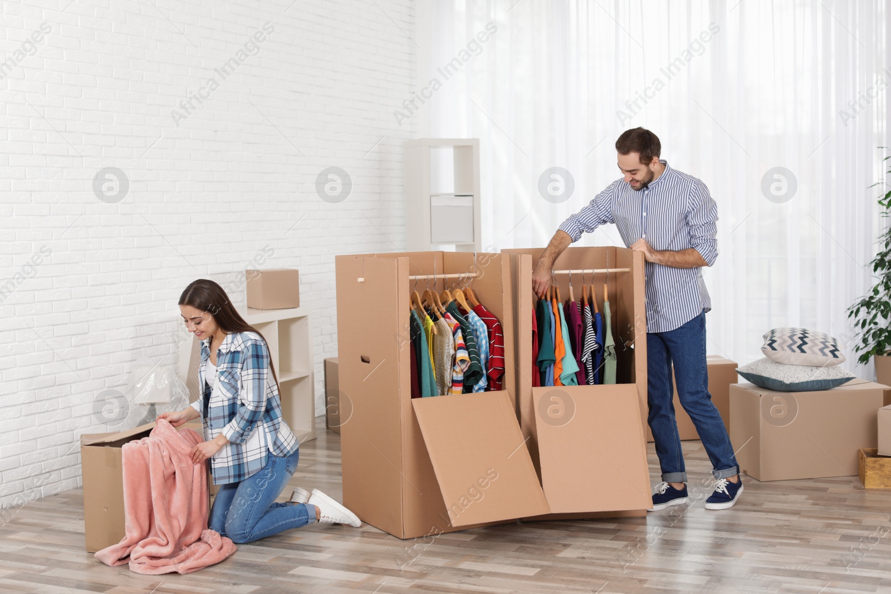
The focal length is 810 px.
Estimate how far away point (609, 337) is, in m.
3.35
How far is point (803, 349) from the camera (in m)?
3.77
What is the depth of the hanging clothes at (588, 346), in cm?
332.8
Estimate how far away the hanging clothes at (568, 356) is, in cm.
326.2
